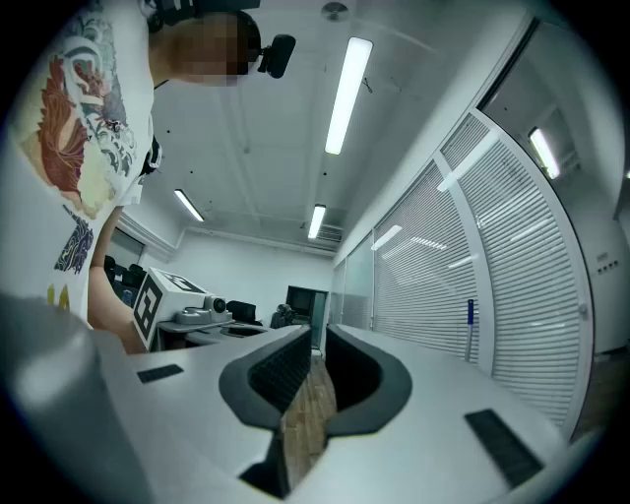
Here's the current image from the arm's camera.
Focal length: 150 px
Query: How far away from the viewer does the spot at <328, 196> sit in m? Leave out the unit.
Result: 3.41
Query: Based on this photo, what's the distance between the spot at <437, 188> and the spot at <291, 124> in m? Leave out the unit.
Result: 2.32
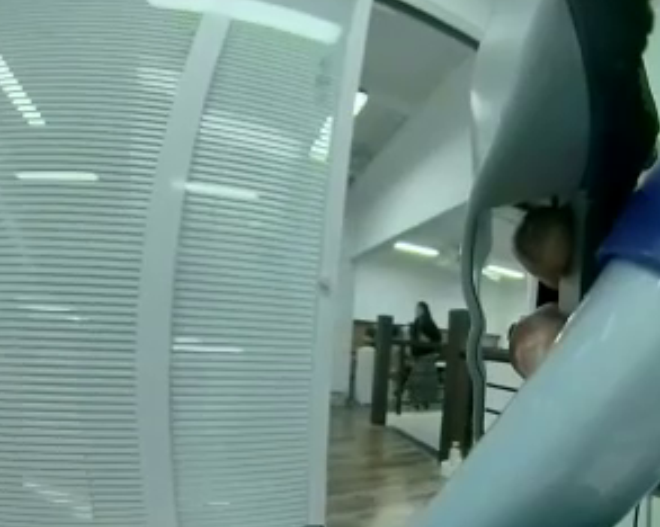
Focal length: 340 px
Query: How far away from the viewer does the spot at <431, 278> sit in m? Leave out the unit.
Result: 5.57
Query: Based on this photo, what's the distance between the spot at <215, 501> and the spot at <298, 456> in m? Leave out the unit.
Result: 0.29
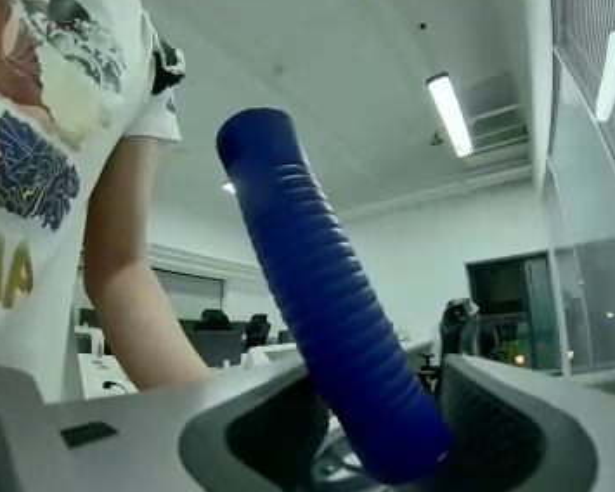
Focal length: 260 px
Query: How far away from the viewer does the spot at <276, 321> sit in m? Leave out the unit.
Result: 5.86
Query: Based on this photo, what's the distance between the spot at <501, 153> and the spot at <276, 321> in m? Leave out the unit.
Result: 5.41
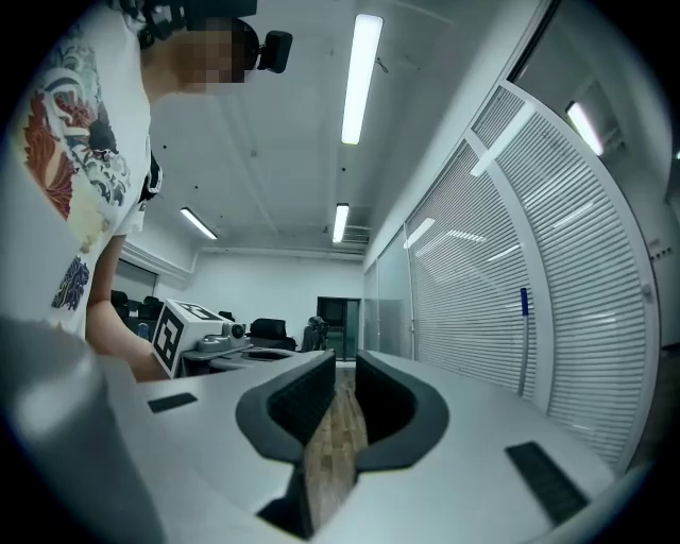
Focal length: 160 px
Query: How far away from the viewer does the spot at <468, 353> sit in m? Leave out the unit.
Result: 0.86
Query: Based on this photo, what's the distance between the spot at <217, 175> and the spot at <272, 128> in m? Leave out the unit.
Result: 1.59
